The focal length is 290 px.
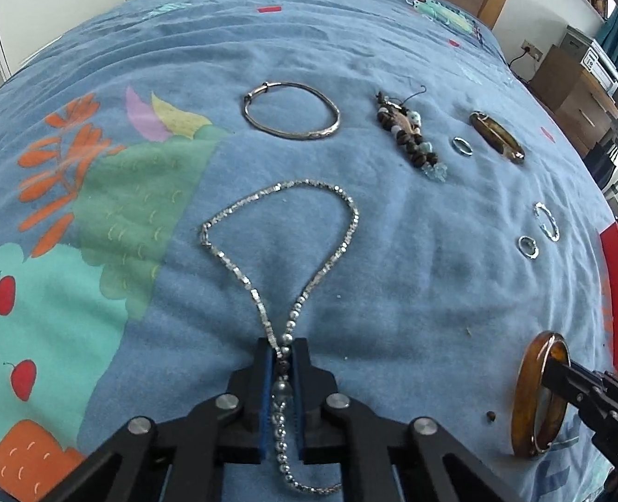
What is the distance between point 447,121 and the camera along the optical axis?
8.77 inches

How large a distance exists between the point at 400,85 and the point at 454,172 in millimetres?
113

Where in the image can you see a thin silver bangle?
(290, 110)

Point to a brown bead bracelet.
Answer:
[411, 138]

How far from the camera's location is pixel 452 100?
25.1 centimetres

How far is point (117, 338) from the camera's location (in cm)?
9.6

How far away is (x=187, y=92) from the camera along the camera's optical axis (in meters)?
0.17

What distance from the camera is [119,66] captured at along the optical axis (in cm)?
18.2

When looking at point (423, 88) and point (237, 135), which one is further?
point (423, 88)

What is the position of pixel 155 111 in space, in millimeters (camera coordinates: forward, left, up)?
(160, 104, 100)

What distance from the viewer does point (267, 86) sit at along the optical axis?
0.628 ft

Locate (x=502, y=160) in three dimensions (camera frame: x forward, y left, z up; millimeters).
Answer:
(217, -187, 89)

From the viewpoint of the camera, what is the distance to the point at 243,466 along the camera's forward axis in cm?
8.4

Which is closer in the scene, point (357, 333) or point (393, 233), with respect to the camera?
point (357, 333)

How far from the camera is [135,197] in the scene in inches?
5.04

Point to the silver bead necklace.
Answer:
[287, 219]

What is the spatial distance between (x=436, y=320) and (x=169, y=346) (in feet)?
0.41

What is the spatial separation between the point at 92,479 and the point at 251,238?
0.12m

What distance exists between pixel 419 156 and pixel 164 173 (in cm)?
16.4

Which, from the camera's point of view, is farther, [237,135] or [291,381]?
[237,135]
